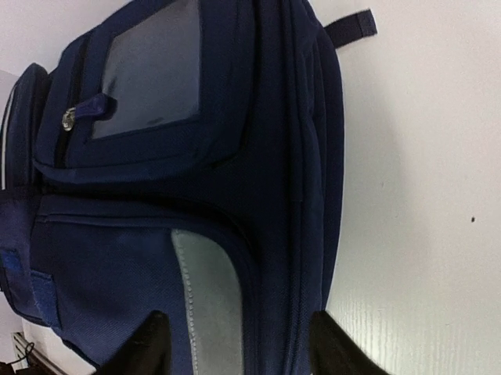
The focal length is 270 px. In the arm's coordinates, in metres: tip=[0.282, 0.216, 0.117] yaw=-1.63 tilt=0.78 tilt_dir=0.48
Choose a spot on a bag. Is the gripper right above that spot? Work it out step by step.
Bag: pixel (185, 201)
Where the gripper would land: (258, 318)
Error right in the picture ≈ -0.023 m
Error up in the picture ≈ 0.048 m
Picture right, in the arm's axes = (cos(yaw), sin(yaw)) = (cos(-1.63), sin(-1.63)) = (-0.059, -0.998)
Picture up, in the arm's axes = (-sin(yaw), cos(yaw)) = (0.998, -0.059)
Move = error right × picture right + error up × picture up = -0.023 × (-0.059, -0.998) + 0.048 × (0.998, -0.059) = (0.049, 0.020) m
Target = tip + move = (0.282, 0.216) + (0.049, 0.020) = (0.331, 0.236) m
Length of the move = √(0.049² + 0.020²) = 0.053 m
Lined up (within 0.02 m)? 0.053 ≥ 0.02, so no
